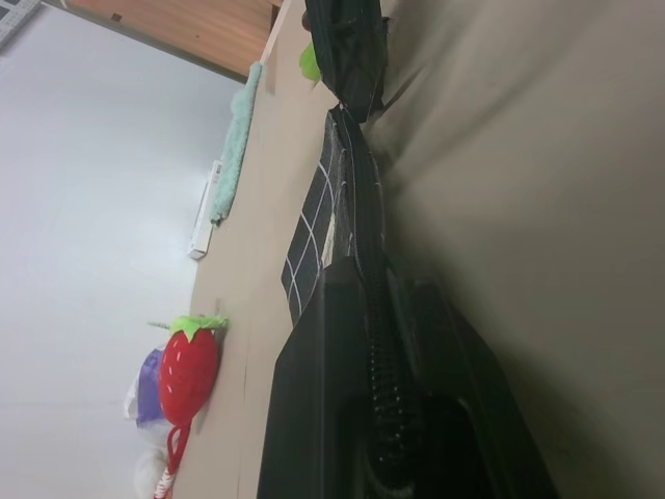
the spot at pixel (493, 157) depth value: 12.6 cm
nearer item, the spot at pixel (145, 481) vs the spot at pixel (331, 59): the spot at pixel (331, 59)
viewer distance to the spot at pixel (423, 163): 16.5 cm
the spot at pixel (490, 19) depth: 14.5 cm
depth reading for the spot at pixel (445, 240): 13.5 cm
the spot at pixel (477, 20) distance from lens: 15.3 cm
